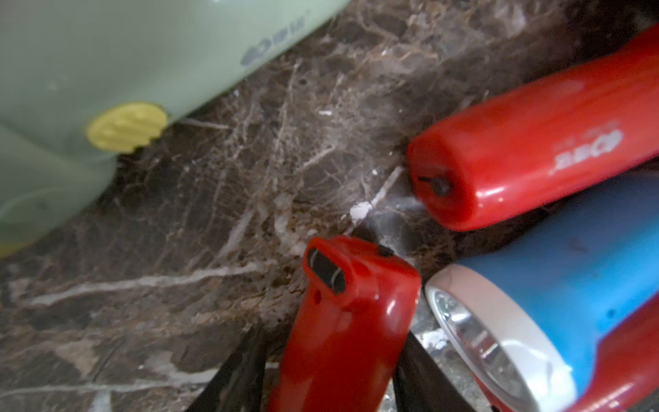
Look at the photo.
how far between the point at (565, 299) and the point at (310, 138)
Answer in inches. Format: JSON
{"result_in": 3.7}
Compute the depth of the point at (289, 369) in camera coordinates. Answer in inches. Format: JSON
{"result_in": 3.0}
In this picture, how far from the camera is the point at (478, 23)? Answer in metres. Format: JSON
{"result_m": 0.089}
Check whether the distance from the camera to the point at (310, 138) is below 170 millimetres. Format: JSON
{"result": true}
